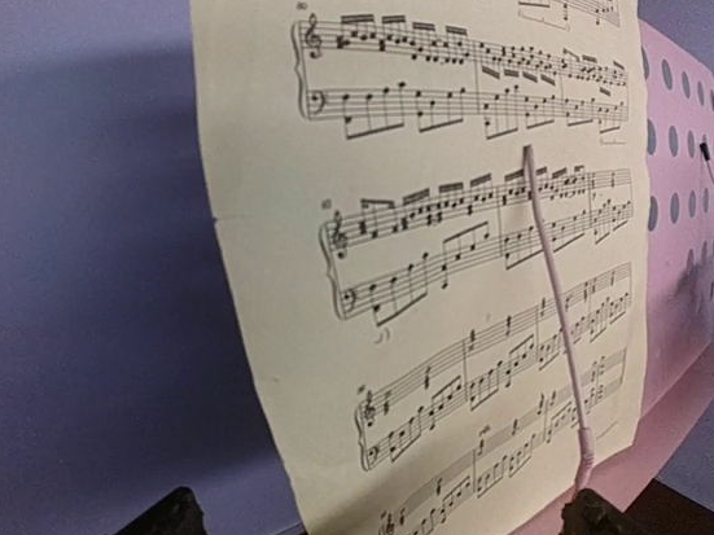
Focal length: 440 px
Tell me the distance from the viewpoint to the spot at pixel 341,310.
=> 11 cm.
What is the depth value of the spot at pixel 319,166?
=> 10 cm.
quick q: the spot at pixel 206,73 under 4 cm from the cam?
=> Nope.
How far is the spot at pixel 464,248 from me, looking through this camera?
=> 13 cm.
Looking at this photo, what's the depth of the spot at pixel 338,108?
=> 10 cm.
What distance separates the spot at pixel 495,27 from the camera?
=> 13 cm.
